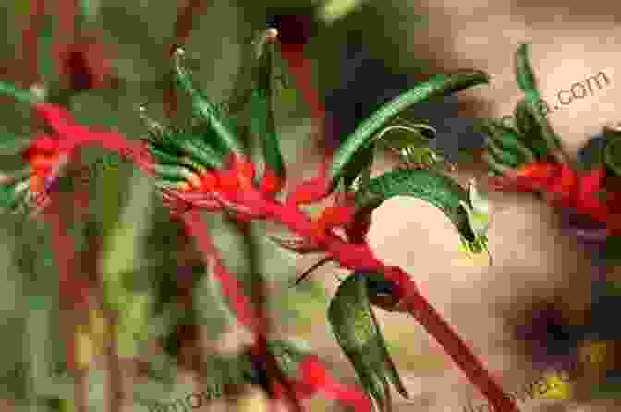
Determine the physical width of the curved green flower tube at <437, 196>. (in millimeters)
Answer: 11 mm
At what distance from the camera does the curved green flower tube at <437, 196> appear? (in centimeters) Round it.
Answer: 42 cm
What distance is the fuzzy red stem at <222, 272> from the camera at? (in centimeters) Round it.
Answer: 46 cm
